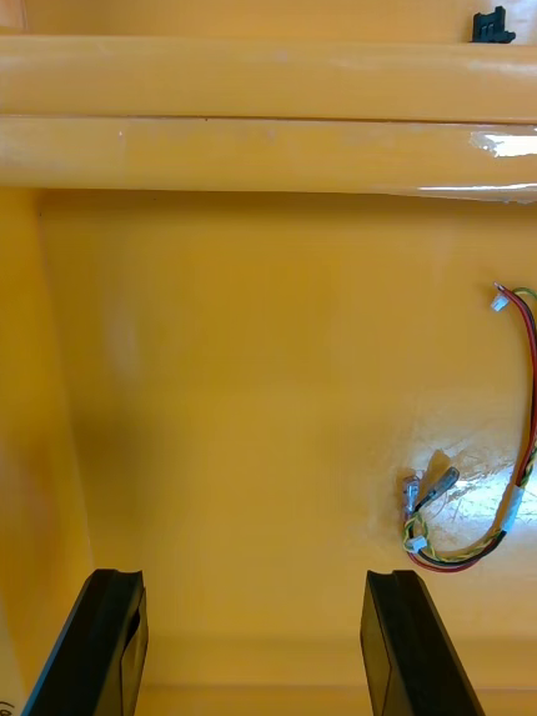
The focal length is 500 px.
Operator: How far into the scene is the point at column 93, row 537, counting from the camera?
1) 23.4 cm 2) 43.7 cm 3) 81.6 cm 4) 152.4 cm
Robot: 1
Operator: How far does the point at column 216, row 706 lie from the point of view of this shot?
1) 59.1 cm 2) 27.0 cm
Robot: 2
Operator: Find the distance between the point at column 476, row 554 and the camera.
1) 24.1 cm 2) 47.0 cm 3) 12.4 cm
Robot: 1
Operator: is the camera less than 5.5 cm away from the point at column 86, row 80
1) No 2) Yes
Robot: 1
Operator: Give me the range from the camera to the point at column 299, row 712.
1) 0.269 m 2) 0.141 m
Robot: 1
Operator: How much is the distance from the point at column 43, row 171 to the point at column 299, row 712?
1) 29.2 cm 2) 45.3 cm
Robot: 1
